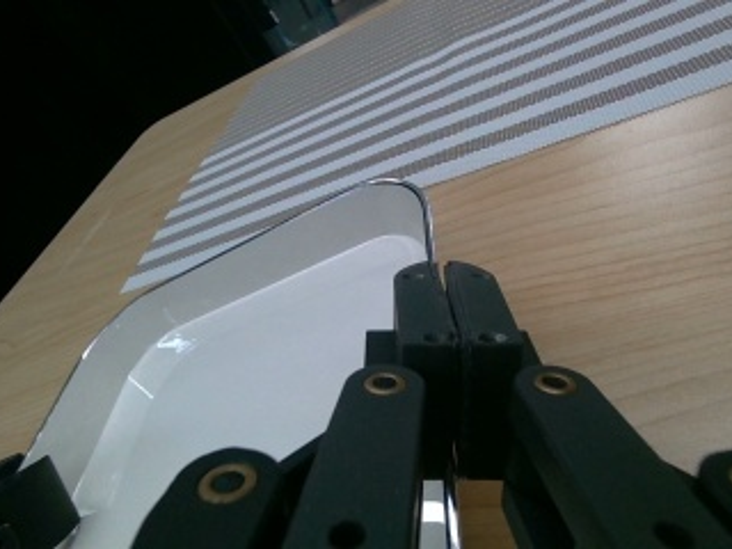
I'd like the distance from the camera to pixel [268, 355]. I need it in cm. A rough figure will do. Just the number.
20
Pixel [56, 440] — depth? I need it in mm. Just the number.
193
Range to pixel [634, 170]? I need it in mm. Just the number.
170
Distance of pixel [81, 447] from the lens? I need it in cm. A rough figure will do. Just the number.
20
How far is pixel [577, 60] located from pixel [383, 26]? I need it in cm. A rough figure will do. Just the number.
24
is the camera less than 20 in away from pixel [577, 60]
yep
